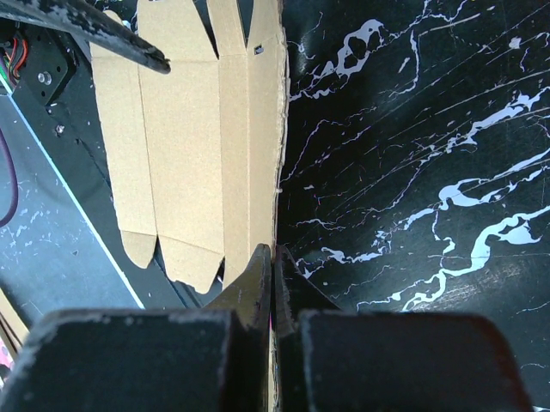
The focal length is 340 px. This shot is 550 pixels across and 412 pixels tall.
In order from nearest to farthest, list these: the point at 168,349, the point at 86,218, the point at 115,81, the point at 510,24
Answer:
the point at 168,349 → the point at 510,24 → the point at 115,81 → the point at 86,218

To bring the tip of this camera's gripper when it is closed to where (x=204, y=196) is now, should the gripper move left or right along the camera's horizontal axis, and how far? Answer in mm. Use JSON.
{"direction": "left", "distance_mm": 66}

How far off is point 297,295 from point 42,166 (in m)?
0.45

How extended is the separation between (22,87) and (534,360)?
1.869ft

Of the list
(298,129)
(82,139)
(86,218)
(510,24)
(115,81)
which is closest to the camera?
(510,24)

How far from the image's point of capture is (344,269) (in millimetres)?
287

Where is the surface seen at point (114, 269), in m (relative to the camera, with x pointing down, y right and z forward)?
(0.072, -0.196, 0.401)

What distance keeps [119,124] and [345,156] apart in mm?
225

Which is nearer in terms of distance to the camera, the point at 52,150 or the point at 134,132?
the point at 134,132

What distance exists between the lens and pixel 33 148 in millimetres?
411

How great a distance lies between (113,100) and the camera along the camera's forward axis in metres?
0.33

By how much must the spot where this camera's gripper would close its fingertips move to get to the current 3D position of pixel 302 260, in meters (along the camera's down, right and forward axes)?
(0.026, 0.024, 0.151)

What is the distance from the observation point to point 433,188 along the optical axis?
0.24 metres

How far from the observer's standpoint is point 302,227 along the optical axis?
11.55 inches

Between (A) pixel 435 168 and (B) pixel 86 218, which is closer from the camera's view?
(A) pixel 435 168

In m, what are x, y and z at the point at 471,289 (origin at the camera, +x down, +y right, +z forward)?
(0.060, 0.144, 0.249)

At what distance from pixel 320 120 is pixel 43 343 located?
0.25 m

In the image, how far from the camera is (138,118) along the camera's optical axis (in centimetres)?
31.9

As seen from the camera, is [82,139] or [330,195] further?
[82,139]

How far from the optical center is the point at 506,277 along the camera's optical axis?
0.781 ft

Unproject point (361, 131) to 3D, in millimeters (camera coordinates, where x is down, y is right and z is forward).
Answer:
(-59, 63, 255)

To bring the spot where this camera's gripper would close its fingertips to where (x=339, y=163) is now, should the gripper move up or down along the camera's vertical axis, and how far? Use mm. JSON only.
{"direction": "up", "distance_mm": 56}

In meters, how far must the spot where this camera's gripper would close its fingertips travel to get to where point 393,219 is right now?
0.14

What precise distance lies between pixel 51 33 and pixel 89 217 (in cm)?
20.1

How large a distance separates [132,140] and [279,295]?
29.5 centimetres

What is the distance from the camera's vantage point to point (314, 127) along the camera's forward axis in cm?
26.8

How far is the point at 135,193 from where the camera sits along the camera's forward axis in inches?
13.79
